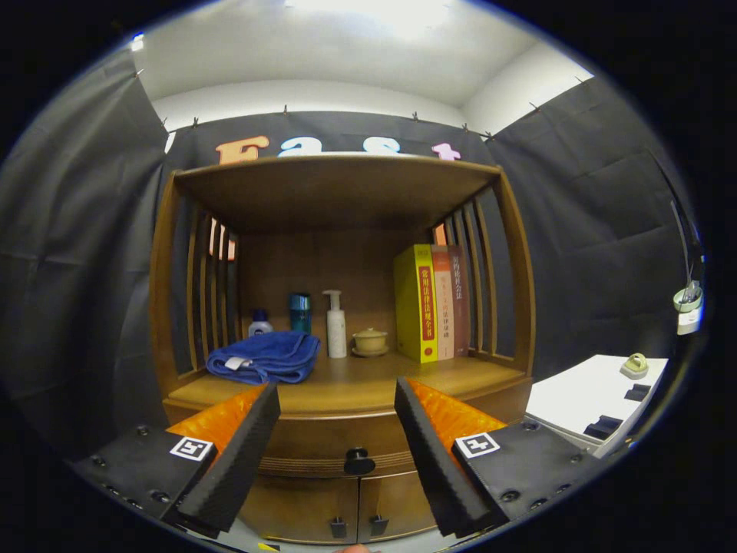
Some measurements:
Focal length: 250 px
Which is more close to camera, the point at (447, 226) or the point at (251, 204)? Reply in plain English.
That would be the point at (251, 204).
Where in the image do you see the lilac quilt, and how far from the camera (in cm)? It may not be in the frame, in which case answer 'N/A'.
N/A
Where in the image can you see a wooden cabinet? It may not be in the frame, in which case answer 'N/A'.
(362, 276)
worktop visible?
Yes.
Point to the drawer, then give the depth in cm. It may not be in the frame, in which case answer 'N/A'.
(316, 445), 24.9 cm
